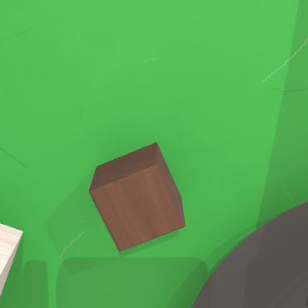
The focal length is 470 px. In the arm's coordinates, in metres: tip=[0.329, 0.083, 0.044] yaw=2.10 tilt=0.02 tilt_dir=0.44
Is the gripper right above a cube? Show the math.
Cube: pixel (137, 197)
Spot straight below the gripper: (151, 182)
Offset right in the picture ~ -0.004 m
Offset up in the picture ~ -0.006 m
Picture right, in the arm's axes = (cos(yaw), sin(yaw)) = (cos(2.10), sin(2.10)) = (-0.505, 0.863)
Picture up, in the arm's axes = (-sin(yaw), cos(yaw)) = (-0.863, -0.505)
Move = offset right * picture right + offset up * picture up = -0.004 * (-0.505, 0.863) + (-0.006) * (-0.863, -0.505) = (0.007, 0.000) m
New position = tip + move = (0.329, 0.083) + (0.007, 0.000) = (0.336, 0.083) m
Length of the move = sqrt(0.007**2 + 0.000**2) = 0.007 m
Lined up (within 0.02 m)? 0.007 < 0.02, so yes
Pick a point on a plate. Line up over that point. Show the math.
Plate: pixel (277, 269)
Spot straight below the gripper: (151, 182)
Offset right in the picture ~ 0.053 m
Offset up in the picture ~ -0.046 m
Picture right, in the arm's axes = (cos(yaw), sin(yaw)) = (cos(2.10), sin(2.10)) = (-0.505, 0.863)
Picture up, in the arm's axes = (-sin(yaw), cos(yaw)) = (-0.863, -0.505)
Move = offset right * picture right + offset up * picture up = 0.053 * (-0.505, 0.863) + (-0.046) * (-0.863, -0.505) = (0.013, 0.069) m
New position = tip + move = (0.329, 0.083) + (0.013, 0.069) = (0.342, 0.152) m
Length of the move = sqrt(0.013**2 + 0.069**2) = 0.070 m
Lined up to begin with (within 0.02 m)? 0.070 >= 0.02, so no
